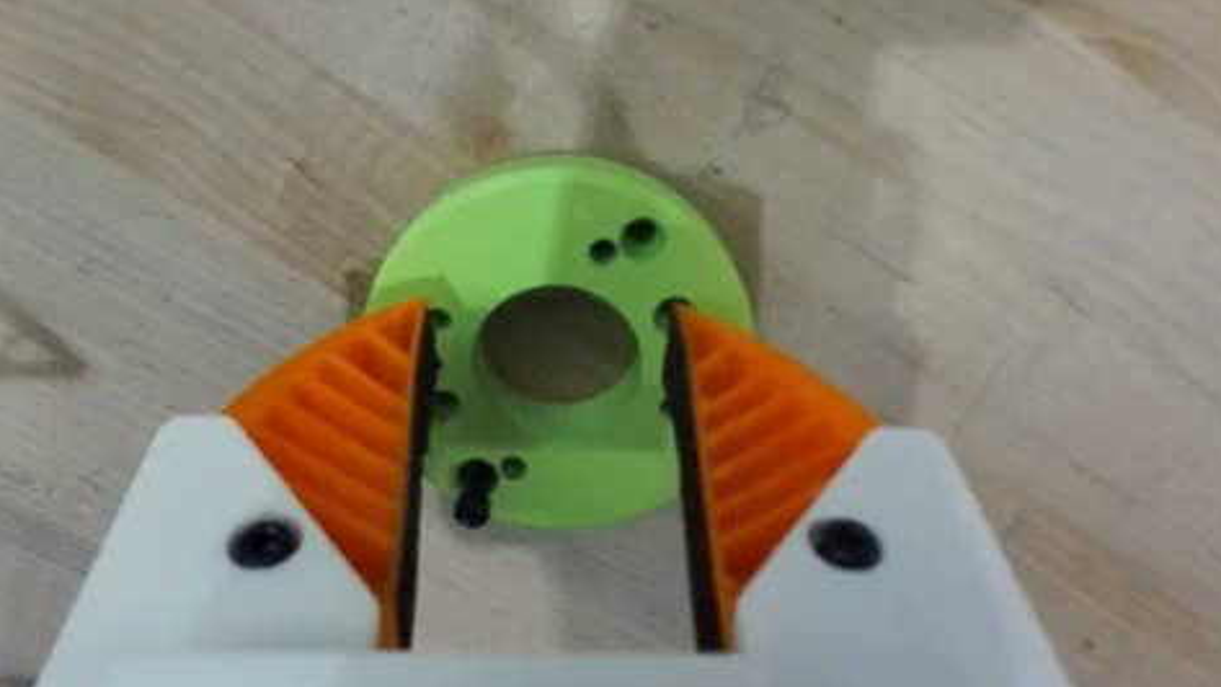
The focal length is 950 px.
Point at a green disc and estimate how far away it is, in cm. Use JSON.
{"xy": [564, 220], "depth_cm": 19.9}
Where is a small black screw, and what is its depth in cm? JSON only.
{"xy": [845, 541], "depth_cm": 9.7}
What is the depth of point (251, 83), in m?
0.213
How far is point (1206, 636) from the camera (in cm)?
24.5
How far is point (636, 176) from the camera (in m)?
0.202
